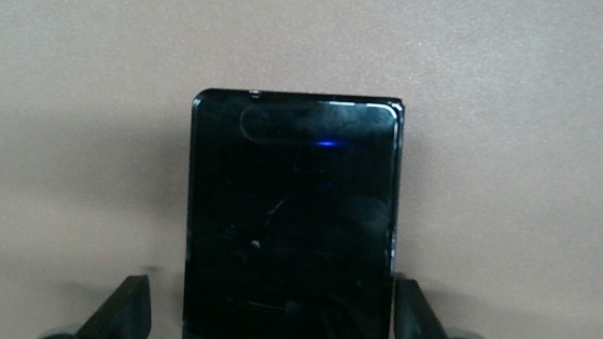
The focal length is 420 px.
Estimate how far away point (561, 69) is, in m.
0.142
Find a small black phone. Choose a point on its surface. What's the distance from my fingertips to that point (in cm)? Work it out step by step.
Where the fingertips would meet: pixel (275, 286), depth ≈ 16.4 cm
Small black phone: pixel (294, 189), depth ≈ 13.3 cm
Ahead = object depth − fingertip depth = 13.3 − 16.4 = -3.1 cm
Right of the fingertips ≈ 0.8 cm
Down from the fingertips ≈ -4.2 cm
Straight-line distance = √(ahead² + right² + down²) = √((-3.1)² + 0.8² + (-4.2)²) = 5.3 cm
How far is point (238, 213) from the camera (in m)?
0.136
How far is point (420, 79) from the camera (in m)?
0.146
